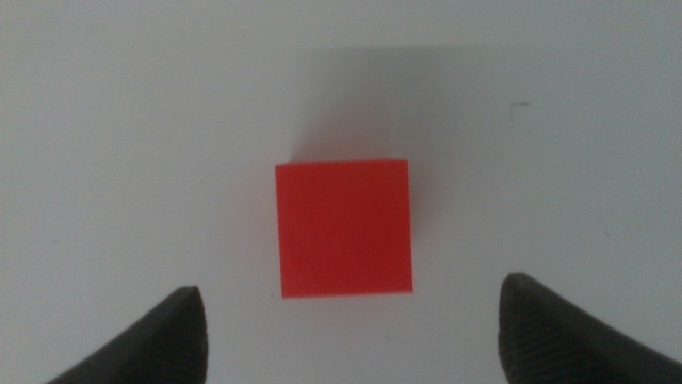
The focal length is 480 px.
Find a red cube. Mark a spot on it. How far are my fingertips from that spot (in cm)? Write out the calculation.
Where the fingertips would meet: pixel (361, 310), depth ≈ 11.9 cm
Red cube: pixel (342, 197), depth ≈ 18.0 cm
Ahead = object depth − fingertip depth = 18.0 − 11.9 = 6.1 cm
Right of the fingertips ≈ -0.5 cm
Down from the fingertips ≈ -2.7 cm
Total distance = √(ahead² + right² + down²) = √(6.1² + (-0.5)² + (-2.7)²) = 6.7 cm
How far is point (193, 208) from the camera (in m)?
0.23
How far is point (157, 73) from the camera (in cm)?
22.7
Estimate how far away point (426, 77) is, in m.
0.23
